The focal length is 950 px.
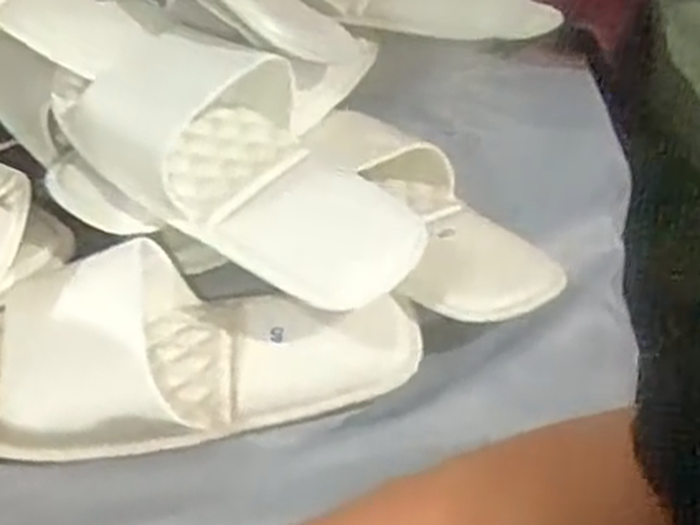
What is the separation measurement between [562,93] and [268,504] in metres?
0.366

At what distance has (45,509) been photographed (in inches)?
16.18

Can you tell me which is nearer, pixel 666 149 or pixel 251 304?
pixel 251 304

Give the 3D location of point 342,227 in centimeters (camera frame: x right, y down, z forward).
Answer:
(-0.4, -1.7, 46.8)

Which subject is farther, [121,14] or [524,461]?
[121,14]

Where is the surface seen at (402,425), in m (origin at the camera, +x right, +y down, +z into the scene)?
(0.024, 0.074, 0.437)

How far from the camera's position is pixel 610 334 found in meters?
0.484

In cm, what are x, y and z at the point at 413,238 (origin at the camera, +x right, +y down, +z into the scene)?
(3.1, -1.2, 46.4)

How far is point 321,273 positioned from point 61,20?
0.212 meters

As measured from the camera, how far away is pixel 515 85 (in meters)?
0.631

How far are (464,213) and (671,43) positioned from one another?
26.6cm

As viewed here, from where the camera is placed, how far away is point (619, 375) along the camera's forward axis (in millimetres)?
470

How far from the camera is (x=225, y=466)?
427 millimetres

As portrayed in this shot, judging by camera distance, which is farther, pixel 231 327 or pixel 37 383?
pixel 231 327

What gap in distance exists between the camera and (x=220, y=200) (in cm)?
48.0

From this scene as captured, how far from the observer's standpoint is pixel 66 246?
1.701 feet

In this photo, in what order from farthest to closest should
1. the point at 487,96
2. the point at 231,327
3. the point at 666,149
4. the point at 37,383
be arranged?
1. the point at 666,149
2. the point at 487,96
3. the point at 231,327
4. the point at 37,383

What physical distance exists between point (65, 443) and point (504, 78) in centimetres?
36.5

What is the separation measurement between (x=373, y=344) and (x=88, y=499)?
0.146m

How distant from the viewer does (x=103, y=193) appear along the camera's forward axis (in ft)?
1.624

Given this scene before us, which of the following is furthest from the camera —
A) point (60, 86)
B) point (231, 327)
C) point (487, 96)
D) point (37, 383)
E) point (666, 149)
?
point (666, 149)

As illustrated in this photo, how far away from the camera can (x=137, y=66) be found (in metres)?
0.512
